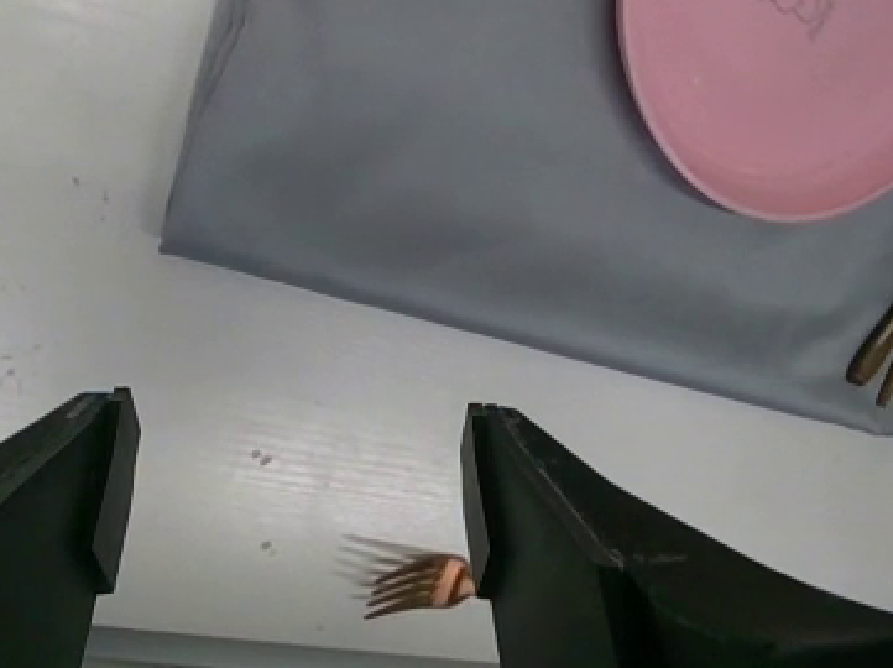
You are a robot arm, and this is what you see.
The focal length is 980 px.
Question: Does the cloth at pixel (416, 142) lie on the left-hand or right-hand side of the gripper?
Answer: right

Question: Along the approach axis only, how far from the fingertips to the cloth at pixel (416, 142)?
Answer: 7.9 in

